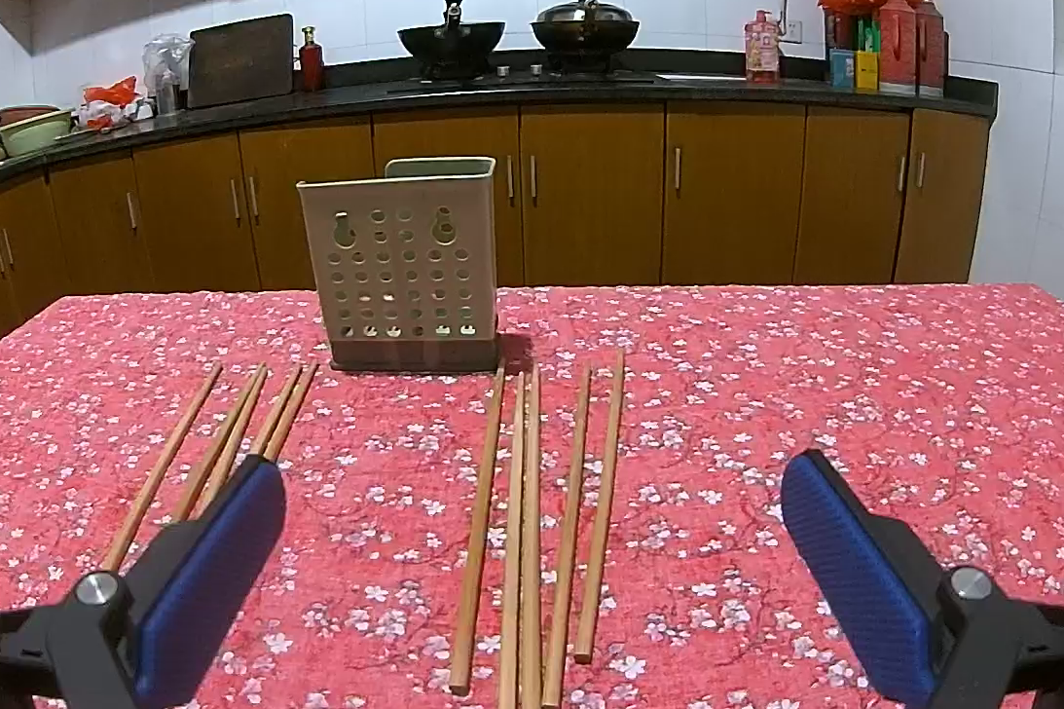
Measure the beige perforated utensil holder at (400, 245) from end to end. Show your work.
Actual size ≈ 15.9 cm
Edges: (395, 161), (402, 371)
Size in the image = √((402 − 395)² + (371 − 161)²) = 210 px
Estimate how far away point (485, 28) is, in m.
1.583
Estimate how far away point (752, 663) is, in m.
0.201
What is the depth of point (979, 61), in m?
1.528
